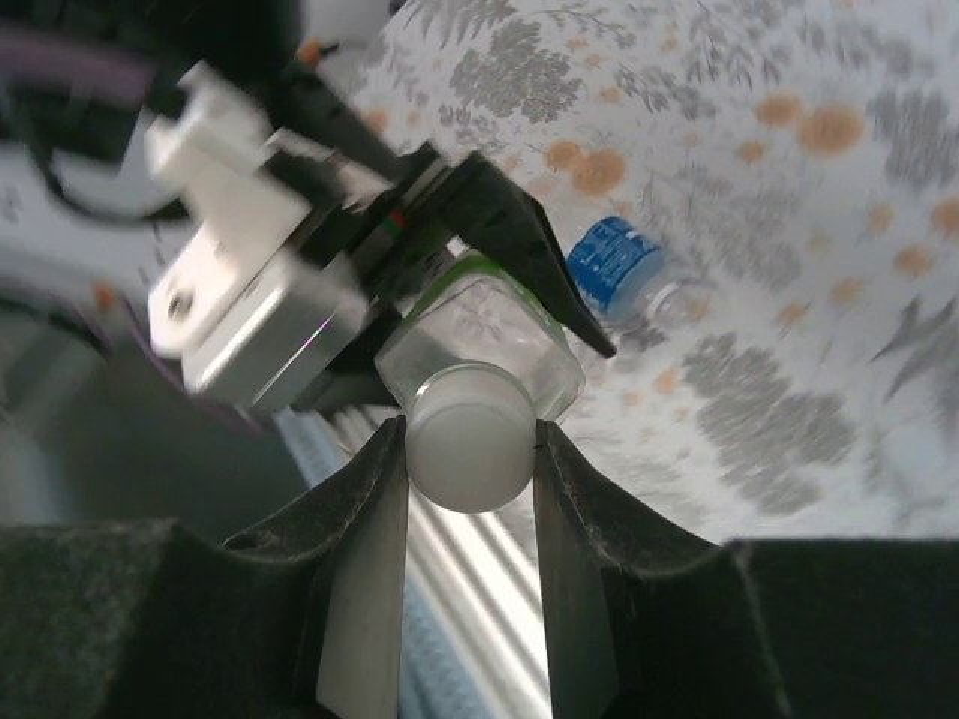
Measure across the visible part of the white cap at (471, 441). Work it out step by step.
Physical size ≈ 3.6 cm
Edges: (471, 364), (471, 513)
Apparent size = 513 - 364 = 149 px
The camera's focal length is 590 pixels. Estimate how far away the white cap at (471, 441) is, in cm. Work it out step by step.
Distance = focal length · physical size / apparent size = 590 · 3.6 / 149 = 14.3 cm
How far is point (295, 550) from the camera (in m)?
0.068
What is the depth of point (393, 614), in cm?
11.6
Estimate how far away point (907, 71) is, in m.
0.416
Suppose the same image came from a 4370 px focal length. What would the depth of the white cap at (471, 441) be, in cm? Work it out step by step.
Distance = focal length · physical size / apparent size = 4370 · 3.6 / 149 = 105.6 cm
